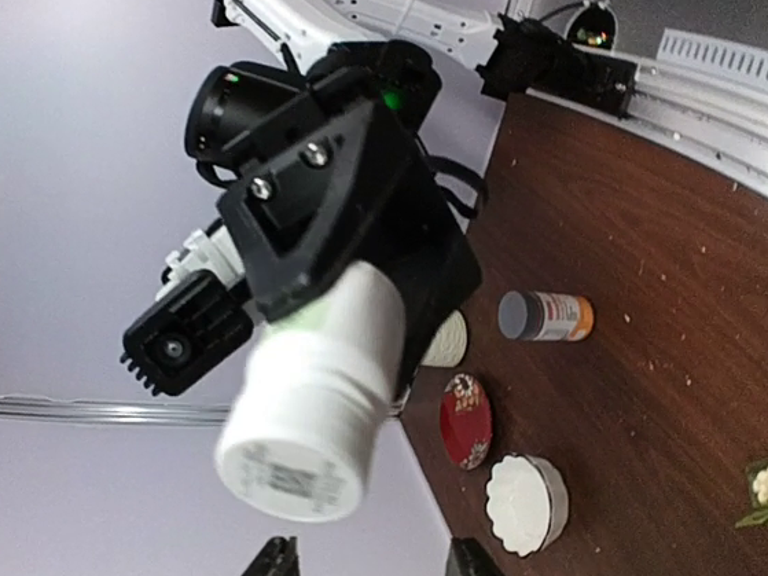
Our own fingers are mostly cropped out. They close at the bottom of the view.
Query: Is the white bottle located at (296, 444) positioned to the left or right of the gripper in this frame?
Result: left
